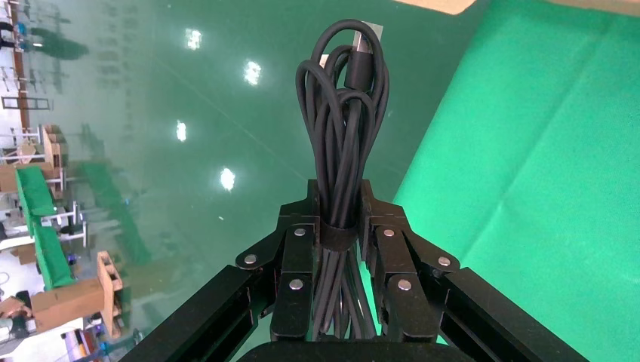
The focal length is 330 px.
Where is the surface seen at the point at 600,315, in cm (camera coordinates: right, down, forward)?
(27.9, 13.0, 32.5)

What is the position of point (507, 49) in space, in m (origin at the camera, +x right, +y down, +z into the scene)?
(0.195, -0.142, 0.341)

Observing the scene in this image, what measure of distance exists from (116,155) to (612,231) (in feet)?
4.50

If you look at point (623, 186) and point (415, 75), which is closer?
point (623, 186)

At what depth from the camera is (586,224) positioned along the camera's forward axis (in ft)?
1.05

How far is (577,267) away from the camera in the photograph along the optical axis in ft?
1.08

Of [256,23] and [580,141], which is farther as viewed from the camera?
[256,23]

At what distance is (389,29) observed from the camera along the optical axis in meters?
0.42

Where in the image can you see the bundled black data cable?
(344, 106)

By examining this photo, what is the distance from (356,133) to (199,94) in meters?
0.70

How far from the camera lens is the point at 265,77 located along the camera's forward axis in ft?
1.94

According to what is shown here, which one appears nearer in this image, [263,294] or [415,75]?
[263,294]

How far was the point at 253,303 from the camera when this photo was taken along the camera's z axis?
0.10 m

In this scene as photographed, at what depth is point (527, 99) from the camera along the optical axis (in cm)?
33.7

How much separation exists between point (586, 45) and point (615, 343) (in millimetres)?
289

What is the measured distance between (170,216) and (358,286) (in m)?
0.93

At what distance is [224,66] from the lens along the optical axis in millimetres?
667

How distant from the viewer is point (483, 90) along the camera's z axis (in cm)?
36.3
